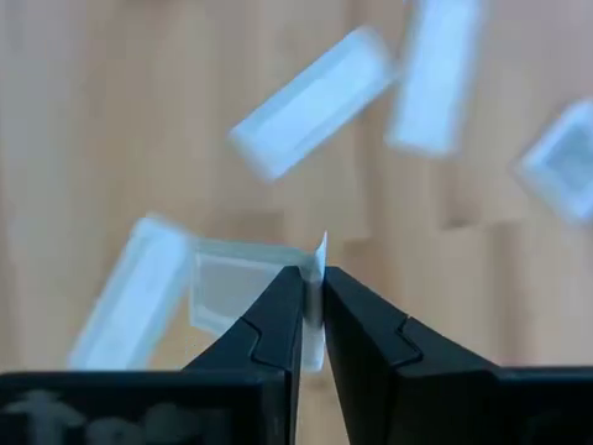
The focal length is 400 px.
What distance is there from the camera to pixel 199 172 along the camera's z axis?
0.653 feet

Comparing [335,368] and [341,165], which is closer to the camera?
[335,368]

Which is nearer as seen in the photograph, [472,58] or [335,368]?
[335,368]

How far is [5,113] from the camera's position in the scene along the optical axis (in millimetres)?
184

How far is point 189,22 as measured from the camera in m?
0.197

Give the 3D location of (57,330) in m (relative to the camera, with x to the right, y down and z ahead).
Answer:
(-0.116, 0.052, 0.189)

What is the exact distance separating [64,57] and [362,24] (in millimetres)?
151

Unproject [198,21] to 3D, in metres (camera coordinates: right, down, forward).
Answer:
(-0.049, -0.101, 0.198)

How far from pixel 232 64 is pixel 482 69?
0.136 m

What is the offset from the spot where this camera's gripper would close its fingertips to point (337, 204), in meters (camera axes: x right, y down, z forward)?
(0.015, -0.027, 0.101)

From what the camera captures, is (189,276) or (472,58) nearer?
(189,276)

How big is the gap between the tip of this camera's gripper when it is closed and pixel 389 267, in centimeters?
11.4

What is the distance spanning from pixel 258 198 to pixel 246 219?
1.2 cm

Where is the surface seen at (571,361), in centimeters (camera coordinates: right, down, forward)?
(15.6, 7.9, 23.3)

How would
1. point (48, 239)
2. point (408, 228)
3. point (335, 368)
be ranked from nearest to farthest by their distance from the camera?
point (335, 368) < point (48, 239) < point (408, 228)

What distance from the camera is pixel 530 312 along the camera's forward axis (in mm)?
228

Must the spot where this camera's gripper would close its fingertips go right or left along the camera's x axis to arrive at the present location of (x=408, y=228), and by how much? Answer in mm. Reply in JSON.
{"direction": "right", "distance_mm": 53}

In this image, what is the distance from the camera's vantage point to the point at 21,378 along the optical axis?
33 millimetres

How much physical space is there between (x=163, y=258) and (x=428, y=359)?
16.0 centimetres

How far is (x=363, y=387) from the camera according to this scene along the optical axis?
0.075 m

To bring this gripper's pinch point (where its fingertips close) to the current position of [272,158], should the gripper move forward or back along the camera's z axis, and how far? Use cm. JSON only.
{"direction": "forward", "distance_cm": 9.5}

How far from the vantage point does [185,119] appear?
198mm

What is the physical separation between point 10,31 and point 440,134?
0.727 feet

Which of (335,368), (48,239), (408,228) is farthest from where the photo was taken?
(408,228)

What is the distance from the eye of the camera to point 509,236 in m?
0.226

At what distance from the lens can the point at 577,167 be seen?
0.231m

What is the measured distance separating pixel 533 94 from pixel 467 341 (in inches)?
5.62
